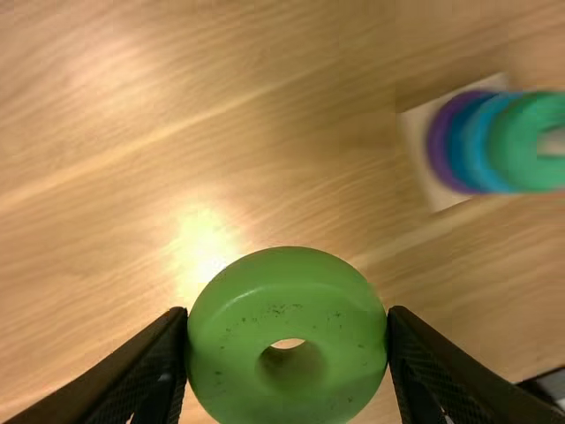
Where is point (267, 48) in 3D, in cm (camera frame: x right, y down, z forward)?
(-1.3, -12.4, 26.3)

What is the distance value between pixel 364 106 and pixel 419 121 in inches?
1.75

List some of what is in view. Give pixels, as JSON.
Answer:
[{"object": "light green ring", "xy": [287, 389]}]

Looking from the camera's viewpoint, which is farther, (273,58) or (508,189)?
(273,58)

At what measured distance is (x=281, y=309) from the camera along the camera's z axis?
0.076 metres

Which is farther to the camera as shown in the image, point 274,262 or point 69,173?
point 69,173

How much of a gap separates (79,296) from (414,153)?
30.2 cm

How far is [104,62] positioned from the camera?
0.847 ft

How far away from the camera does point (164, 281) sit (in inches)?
11.61

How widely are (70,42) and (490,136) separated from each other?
0.972 ft

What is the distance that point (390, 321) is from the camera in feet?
0.282

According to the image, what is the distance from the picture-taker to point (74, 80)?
259mm

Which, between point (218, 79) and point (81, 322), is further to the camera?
point (81, 322)

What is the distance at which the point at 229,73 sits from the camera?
0.265m

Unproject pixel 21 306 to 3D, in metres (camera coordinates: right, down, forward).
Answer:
(-0.225, 0.082, 0.291)

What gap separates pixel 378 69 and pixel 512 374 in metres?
0.315

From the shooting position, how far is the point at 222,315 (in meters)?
0.076

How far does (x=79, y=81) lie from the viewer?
0.852ft
